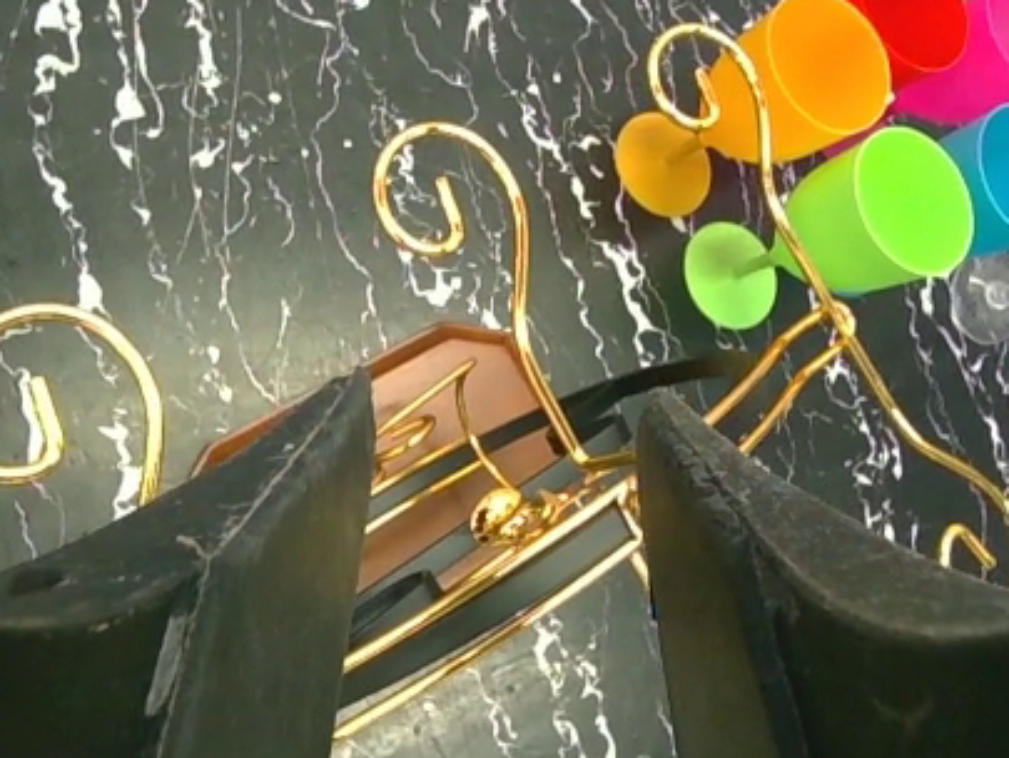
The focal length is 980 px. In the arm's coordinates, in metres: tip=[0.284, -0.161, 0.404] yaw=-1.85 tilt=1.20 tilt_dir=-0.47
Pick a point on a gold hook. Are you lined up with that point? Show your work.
Gold hook: pixel (150, 390)
Spot straight below the gripper: (178, 521)
Gap right in the picture ≈ -0.021 m
Gap up in the picture ≈ 0.060 m
Picture right, in the arm's axes = (cos(yaw), sin(yaw)) = (cos(-1.85), sin(-1.85)) = (-0.276, -0.961)
Picture up, in the arm's axes = (-sin(yaw), cos(yaw)) = (0.961, -0.276)
Move = gap right × picture right + gap up × picture up = -0.021 × (-0.276, -0.961) + 0.060 × (0.961, -0.276) = (0.063, 0.004) m
Target = tip + move = (0.284, -0.161) + (0.063, 0.004) = (0.347, -0.157) m
Length of the move = √(0.063² + 0.004²) = 0.063 m
Lined up (within 0.02 m)? 0.063 ≥ 0.02, so no
